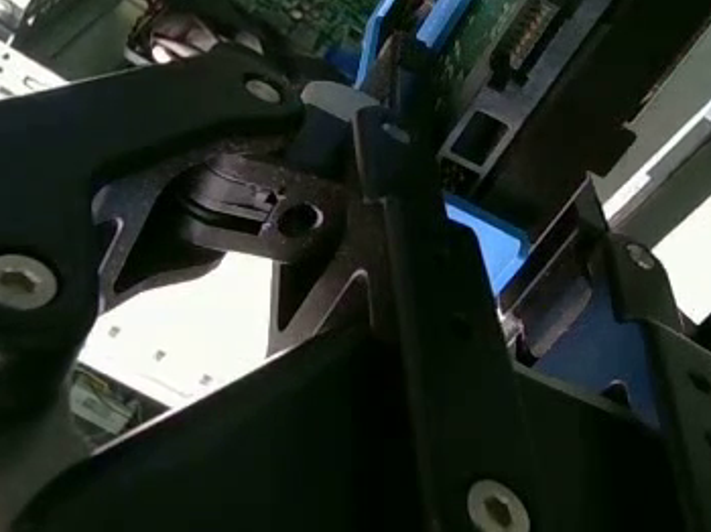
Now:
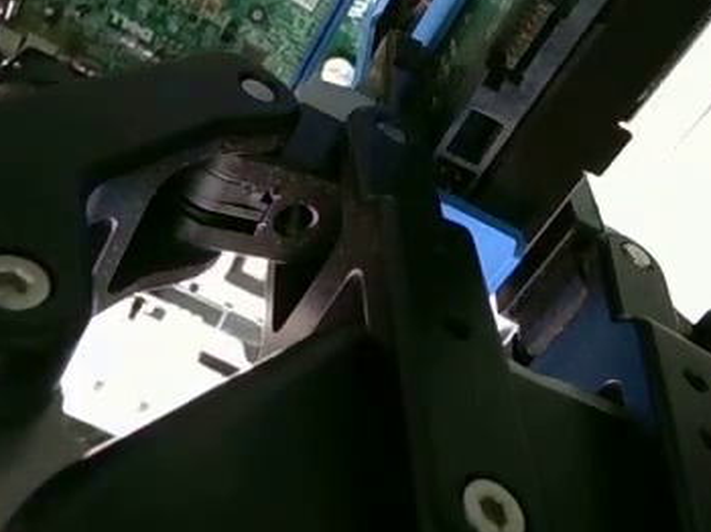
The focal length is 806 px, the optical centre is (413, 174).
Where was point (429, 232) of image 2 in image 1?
on the gripper
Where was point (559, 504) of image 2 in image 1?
on the gripper
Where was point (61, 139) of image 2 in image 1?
on the gripper
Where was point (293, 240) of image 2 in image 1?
on the gripper
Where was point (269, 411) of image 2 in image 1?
on the gripper
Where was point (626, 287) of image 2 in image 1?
on the gripper
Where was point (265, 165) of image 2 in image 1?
on the gripper
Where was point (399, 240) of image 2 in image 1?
on the gripper
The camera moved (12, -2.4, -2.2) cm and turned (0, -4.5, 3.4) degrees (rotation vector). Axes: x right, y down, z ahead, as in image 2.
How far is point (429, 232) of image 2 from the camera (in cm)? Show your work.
Same point in image 1: it moves with the camera, so can't triangulate
Estimated depth ~ 9.7 cm
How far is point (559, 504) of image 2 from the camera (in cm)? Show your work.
Same point in image 1: it moves with the camera, so can't triangulate
Estimated depth ~ 7.8 cm
